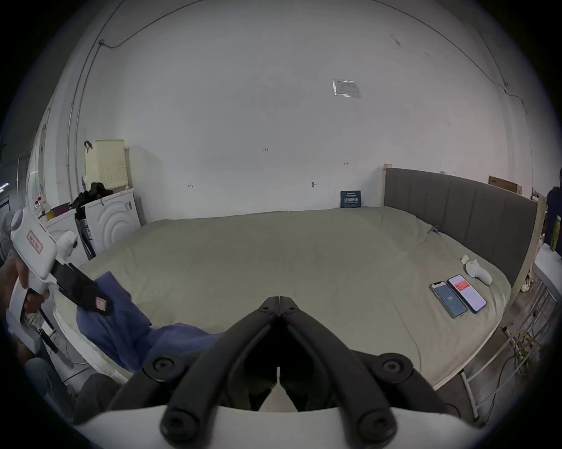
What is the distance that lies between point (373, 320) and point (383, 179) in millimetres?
1222

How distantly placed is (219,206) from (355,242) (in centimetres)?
104.6

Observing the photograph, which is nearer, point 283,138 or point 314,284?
point 314,284

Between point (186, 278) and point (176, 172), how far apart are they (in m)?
1.082

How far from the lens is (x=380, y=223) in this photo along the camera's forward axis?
80.4 cm

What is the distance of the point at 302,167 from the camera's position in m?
1.186

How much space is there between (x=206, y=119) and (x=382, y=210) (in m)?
1.469

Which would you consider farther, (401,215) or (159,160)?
(159,160)

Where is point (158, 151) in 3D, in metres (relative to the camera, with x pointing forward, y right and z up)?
(1.108, -1.075, 0.640)

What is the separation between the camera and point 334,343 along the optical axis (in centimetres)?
5.8

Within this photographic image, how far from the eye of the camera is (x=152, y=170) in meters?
1.162

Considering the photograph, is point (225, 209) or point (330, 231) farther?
point (225, 209)

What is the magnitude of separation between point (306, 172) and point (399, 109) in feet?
3.516

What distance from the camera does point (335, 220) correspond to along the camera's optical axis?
936 millimetres

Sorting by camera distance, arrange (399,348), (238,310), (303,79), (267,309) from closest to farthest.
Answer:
(267,309) < (399,348) < (238,310) < (303,79)

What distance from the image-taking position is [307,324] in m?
0.074

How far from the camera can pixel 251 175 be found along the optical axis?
120.3cm

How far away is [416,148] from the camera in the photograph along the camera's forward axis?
1090mm

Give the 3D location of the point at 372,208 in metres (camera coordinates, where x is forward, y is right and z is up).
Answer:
(1.134, 0.690, 0.126)

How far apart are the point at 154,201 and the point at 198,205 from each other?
498mm

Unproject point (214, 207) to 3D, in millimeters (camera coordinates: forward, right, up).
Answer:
(1280, -538, 137)

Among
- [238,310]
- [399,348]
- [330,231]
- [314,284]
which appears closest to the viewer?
[399,348]

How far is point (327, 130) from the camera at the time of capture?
1.086 metres
